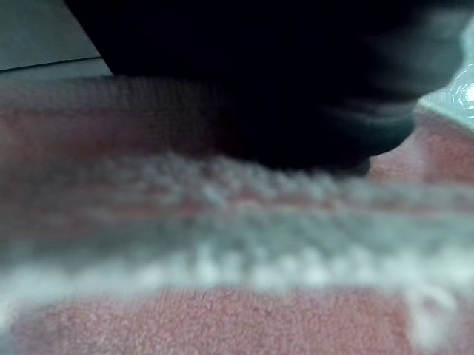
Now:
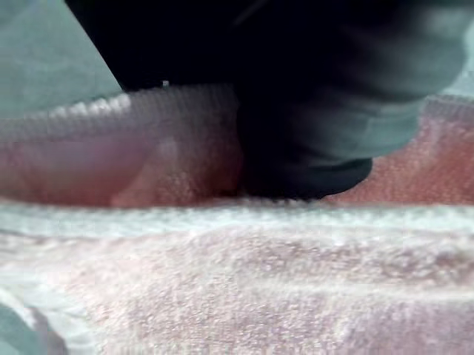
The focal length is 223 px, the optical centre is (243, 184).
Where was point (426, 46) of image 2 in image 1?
on the gripper
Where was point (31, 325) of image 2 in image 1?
out of view
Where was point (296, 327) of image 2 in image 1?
out of view
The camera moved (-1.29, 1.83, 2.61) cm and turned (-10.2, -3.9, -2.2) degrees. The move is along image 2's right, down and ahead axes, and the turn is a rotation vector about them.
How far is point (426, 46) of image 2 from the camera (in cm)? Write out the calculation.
Same point in image 1: it moves with the camera, so can't triangulate
Depth ≈ 4.4 cm
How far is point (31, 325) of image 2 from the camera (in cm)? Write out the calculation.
Same point in image 1: out of view, so can't triangulate
Depth ≈ 7.0 cm
